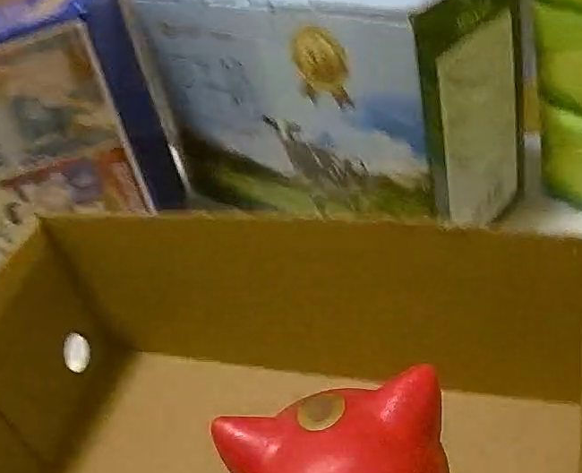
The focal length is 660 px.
[request] What's the z-distance of the box seen at x=314, y=292 from the camera?
[reply] Roughly 36.4 cm.
[request] how far apart the box seen at x=314, y=292 and point x=490, y=359
[reply] Roughly 10.4 cm.
[request] What's the camera depth reading for point x=407, y=92?
[reply] Roughly 36.8 cm.
[request] Distance, point x=365, y=332 to point x=332, y=55?
[reply] Roughly 16.5 cm.
